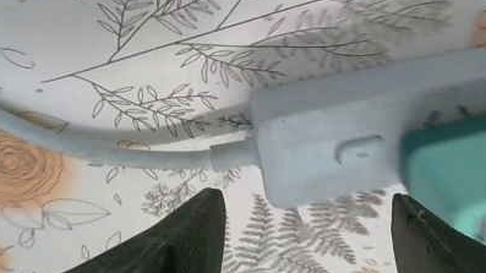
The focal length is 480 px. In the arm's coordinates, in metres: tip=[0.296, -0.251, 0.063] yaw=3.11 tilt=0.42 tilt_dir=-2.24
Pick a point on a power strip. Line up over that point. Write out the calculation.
Power strip: at (329, 132)
Going straight down, the gripper lands at: (285, 149)
Offset right in the picture ≈ 0.017 m
Offset up in the picture ≈ 0.006 m
Picture right, in the arm's axes = (cos(yaw), sin(yaw)) = (cos(3.11), sin(3.11)) = (-1.000, 0.032)
Picture up, in the arm's axes = (-sin(yaw), cos(yaw)) = (-0.032, -1.000)
Move = offset right × picture right + offset up × picture up = 0.017 × (-1.000, 0.032) + 0.006 × (-0.032, -1.000) = (-0.017, -0.005) m
New position = tip + move = (0.296, -0.251) + (-0.017, -0.005) = (0.279, -0.256) m
Length of the move = √((-0.017)² + (-0.005)²) = 0.018 m
Lined up to begin with (within 0.02 m)? 0.018 < 0.02, so yes
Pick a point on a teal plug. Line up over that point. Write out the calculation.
Teal plug: at (469, 169)
Going straight down, the gripper lands at: (285, 149)
Offset right in the picture ≈ 0.057 m
Offset up in the picture ≈ 0.001 m
Picture right, in the arm's axes = (cos(yaw), sin(yaw)) = (cos(3.11), sin(3.11)) = (-1.000, 0.032)
Picture up, in the arm's axes = (-sin(yaw), cos(yaw)) = (-0.032, -1.000)
Move = offset right × picture right + offset up × picture up = 0.057 × (-1.000, 0.032) + 0.001 × (-0.032, -1.000) = (-0.057, 0.001) m
New position = tip + move = (0.296, -0.251) + (-0.057, 0.001) = (0.239, -0.250) m
Length of the move = √((-0.057)² + 0.001²) = 0.057 m
Lined up to begin with (within 0.02 m)? 0.057 ≥ 0.02, so no
